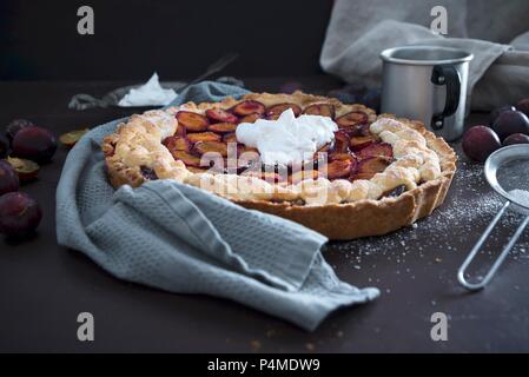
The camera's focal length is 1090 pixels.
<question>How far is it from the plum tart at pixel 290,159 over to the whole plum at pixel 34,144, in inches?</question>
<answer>~9.3 inches.</answer>
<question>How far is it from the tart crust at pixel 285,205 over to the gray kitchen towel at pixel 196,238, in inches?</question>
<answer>~3.1 inches.</answer>
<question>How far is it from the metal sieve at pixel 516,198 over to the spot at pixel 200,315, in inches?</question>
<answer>~10.6 inches.</answer>
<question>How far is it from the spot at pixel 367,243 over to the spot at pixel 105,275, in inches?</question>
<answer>~7.6 inches.</answer>
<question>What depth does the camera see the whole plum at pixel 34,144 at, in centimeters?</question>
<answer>~95.5 centimeters.</answer>
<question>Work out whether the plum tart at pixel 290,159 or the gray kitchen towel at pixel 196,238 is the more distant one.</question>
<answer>The plum tart.</answer>
